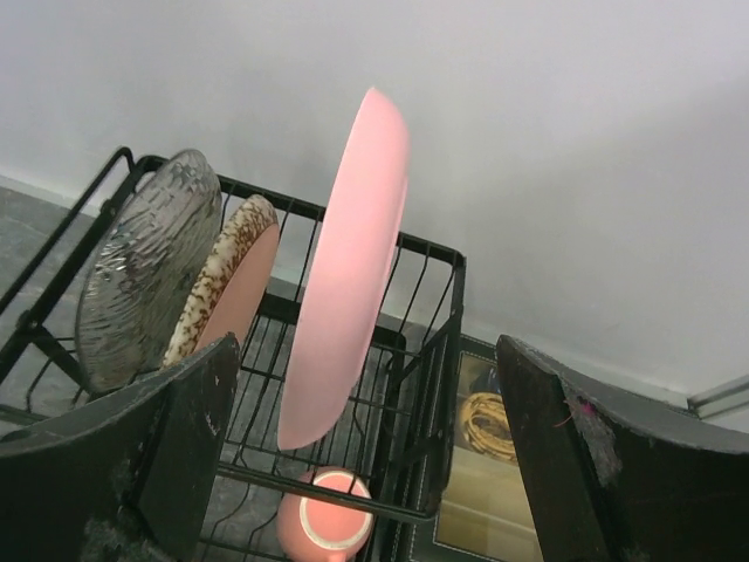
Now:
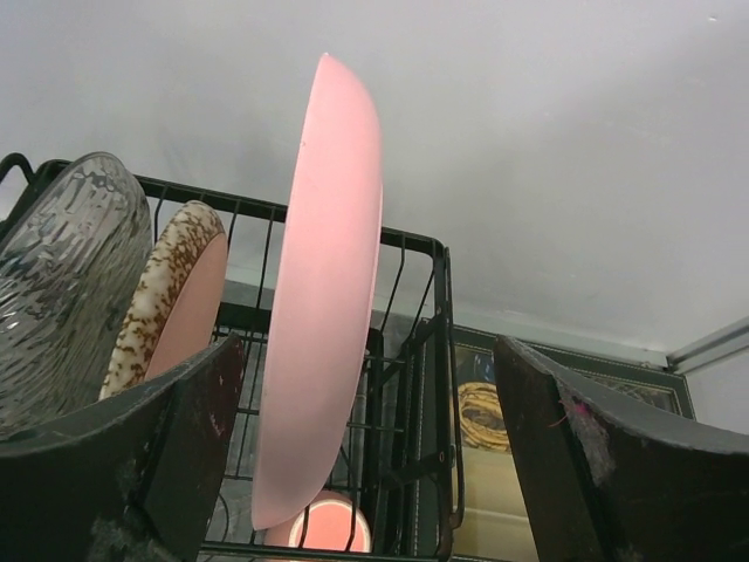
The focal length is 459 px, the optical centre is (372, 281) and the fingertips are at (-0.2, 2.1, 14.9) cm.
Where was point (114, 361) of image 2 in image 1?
[188, 303]
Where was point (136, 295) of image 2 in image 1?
[209, 258]
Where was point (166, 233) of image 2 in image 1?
[235, 216]
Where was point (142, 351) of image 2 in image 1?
[208, 301]
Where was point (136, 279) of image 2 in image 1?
[208, 249]
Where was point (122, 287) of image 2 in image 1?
[195, 256]
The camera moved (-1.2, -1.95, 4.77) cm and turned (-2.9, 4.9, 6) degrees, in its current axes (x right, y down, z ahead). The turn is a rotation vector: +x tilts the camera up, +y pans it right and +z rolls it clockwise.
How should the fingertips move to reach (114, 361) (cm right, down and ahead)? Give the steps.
Match in image 1: (188, 303)
Lens distortion: small
Corrected for the turn = (188, 303) rotated by (2.9, -4.9, -6) degrees = (144, 302)
Disparity in y = 302 - 361 = -59 px
Pixels from centre = 302 - 281 = 21 px
Depth = (focal length * move down - pixels from centre * move ahead) / disparity = (459 * (-1.95) - 21 * 4.77) / (-59) = (-895.05 - 100.17) / (-59) = -995.22 / (-59) = 16.9 cm
Right of the camera = (x - centre x) * depth / focal length = (114 - 372) * 16.9 / 459 = -9.5 cm
Down from the camera = (y - centre y) * depth / focal length = (361 - 281) * 16.9 / 459 = 2.9 cm
Offset = (right, down, depth) - fingertips = (-9.5, 2.9, 16.9) - (-0.2, 2.1, 14.9) = (-9.3, 0.8, 2.0) cm
Between the fingers? no
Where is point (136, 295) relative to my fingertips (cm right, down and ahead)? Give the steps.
Match in image 1: (209, 258)
Lens distortion: small
Corrected for the turn = (209, 258) rotated by (2.9, -4.9, -6) degrees = (160, 253)
Disparity in y = 253 - 295 = -42 px
Pixels from centre = 253 - 281 = -28 px
Depth = (focal length * move down - pixels from centre * move ahead) / disparity = (459 * (-1.95) - (-28) * 4.77) / (-42) = (-895.05 - (-133.56)) / (-42) = -761.49 / (-42) = 18.1 cm
Right of the camera = (x - centre x) * depth / focal length = (136 - 372) * 18.1 / 459 = -9.3 cm
Down from the camera = (y - centre y) * depth / focal length = (295 - 281) * 18.1 / 459 = 0.6 cm
Offset = (right, down, depth) - fingertips = (-9.3, 0.6, 18.1) - (-0.2, 2.1, 14.9) = (-9.1, -1.5, 3.2) cm
Between the fingers? no
